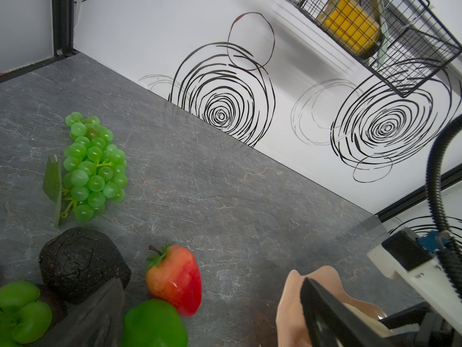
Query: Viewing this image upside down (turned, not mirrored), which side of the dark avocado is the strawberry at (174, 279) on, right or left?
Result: Left
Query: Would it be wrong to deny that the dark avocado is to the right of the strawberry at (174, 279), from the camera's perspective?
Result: No
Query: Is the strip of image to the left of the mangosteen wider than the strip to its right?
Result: No
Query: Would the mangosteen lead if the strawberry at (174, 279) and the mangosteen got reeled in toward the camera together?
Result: Yes
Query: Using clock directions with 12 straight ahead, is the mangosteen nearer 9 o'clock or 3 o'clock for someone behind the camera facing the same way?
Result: 9 o'clock
